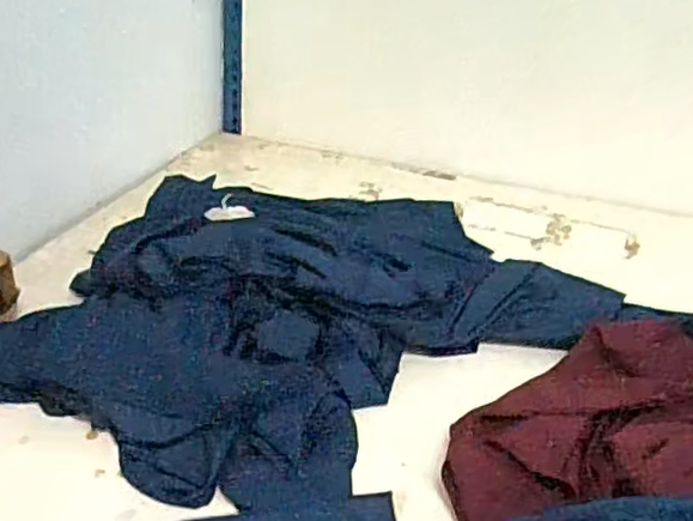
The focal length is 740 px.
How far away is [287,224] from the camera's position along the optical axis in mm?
874

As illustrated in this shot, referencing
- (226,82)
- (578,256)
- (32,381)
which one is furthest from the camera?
(226,82)

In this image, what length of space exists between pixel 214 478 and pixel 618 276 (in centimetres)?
62.8

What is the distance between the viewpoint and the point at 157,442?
25.05 inches

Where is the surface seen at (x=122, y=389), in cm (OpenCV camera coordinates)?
(-20.8, 12.0, 67.4)

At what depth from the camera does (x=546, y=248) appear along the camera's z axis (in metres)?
1.054

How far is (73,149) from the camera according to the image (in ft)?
3.179

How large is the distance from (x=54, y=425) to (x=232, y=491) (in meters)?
0.181

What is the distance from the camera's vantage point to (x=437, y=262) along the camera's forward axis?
882mm

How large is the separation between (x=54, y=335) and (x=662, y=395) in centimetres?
55.3

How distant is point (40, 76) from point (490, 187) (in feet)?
2.284

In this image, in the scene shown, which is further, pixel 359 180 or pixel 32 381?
pixel 359 180

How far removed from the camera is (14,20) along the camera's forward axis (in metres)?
0.848

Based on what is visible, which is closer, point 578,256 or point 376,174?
point 578,256

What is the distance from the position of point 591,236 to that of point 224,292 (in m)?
0.594

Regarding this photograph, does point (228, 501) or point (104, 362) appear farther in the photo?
point (104, 362)

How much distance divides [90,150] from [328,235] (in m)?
0.368

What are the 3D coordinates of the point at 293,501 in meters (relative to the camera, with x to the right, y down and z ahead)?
(-0.043, 0.195, 0.592)

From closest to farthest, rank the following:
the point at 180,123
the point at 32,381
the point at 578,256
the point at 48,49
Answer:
the point at 32,381
the point at 48,49
the point at 578,256
the point at 180,123

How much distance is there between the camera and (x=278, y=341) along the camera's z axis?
71.5cm

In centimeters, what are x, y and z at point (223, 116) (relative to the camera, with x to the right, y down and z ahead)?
(-22.0, -25.5, 133.1)

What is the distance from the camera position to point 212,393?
669 millimetres

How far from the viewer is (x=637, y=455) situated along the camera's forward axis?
0.584 m
